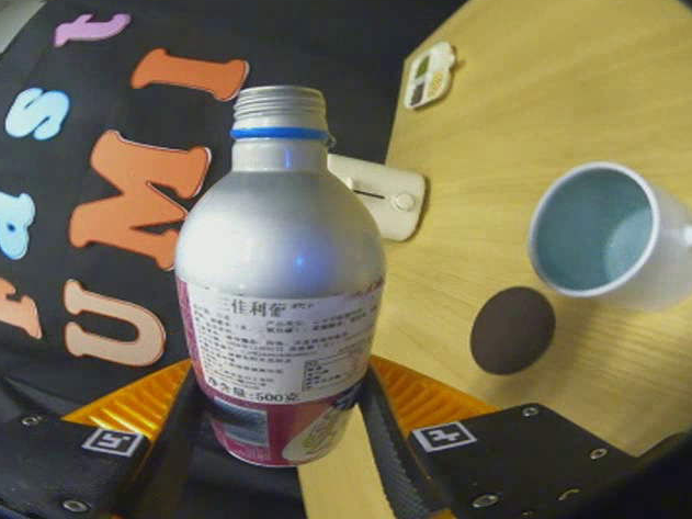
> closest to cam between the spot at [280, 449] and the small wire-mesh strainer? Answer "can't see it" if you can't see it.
can't see it
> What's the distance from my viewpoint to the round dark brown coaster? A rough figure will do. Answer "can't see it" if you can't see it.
0.29 m.
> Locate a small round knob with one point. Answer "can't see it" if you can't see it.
[407, 202]
